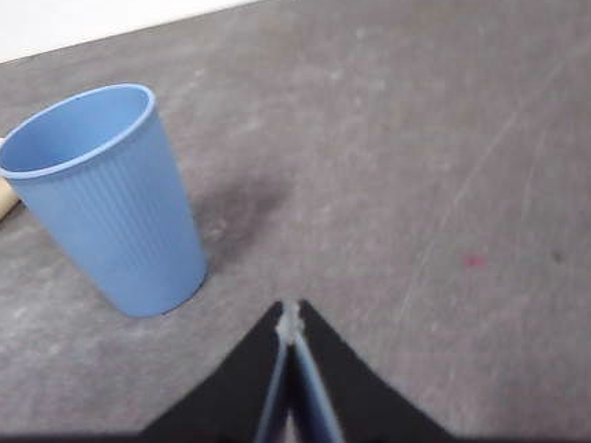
Is pixel (97,2) nearer the camera than pixel (406,22), or is it the reverse? Answer: pixel (406,22)
In terms of distance to the camera, which is greater: pixel (521,261) or pixel (345,361)? Answer: pixel (521,261)
please estimate depth for pixel (565,88)
Give it in mm. Answer: approx. 388 mm
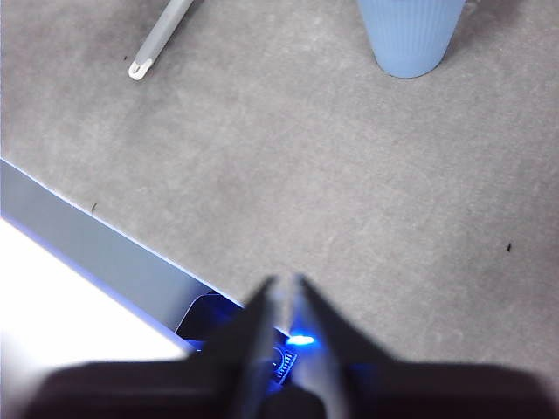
Is pixel (475,283) nearer the camera than pixel (206,89), or is it the reverse? Answer: pixel (475,283)
In terms of distance to the camera, which is greater: pixel (405,254) or pixel (145,51)? Answer: pixel (145,51)
please estimate depth for pixel (49,83)
Give it in mm. Answer: approx. 426 mm
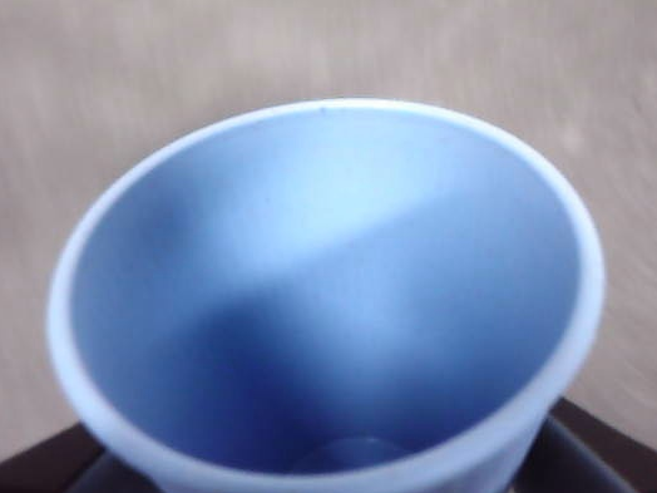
Is pixel (256,360) nearer the camera than pixel (235,67), or is it the reverse? Answer: pixel (256,360)
In terms of distance to the camera, which is greater: pixel (420,163) or pixel (118,127)? Answer: pixel (118,127)
please estimate depth for pixel (182,289)
Give it in mm. Answer: approx. 108 mm
